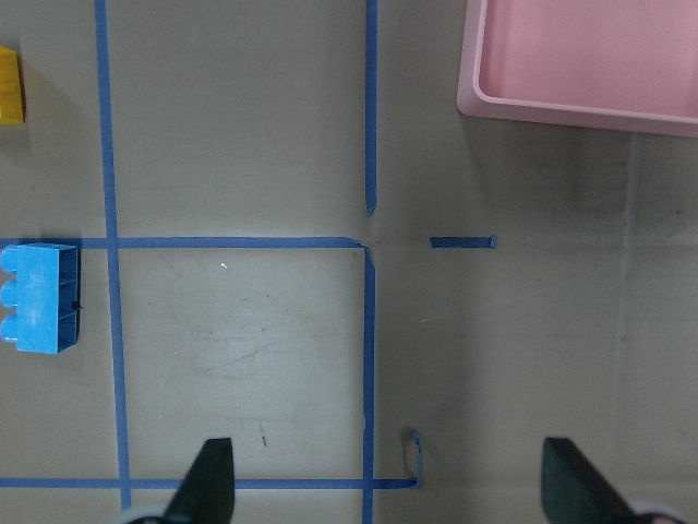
Sideways, where's the blue block compared to the fingertips in millimeters? Return JSON. Count right as positive.

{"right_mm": -289}

How far away does the blue block sit from the point where this was shot in millimeters? Return JSON.

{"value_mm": 446}

